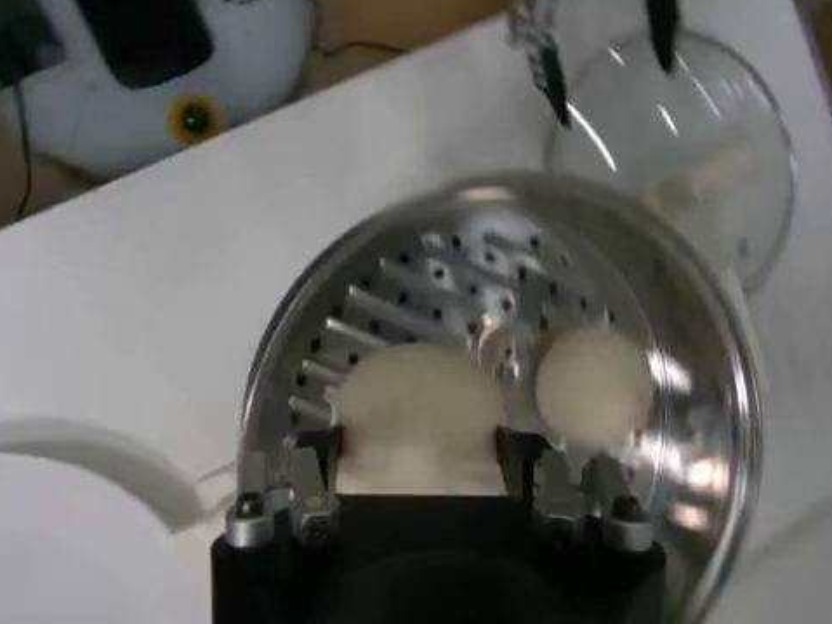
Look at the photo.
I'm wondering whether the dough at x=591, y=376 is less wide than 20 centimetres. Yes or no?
yes
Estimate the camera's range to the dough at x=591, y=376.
34.1 centimetres
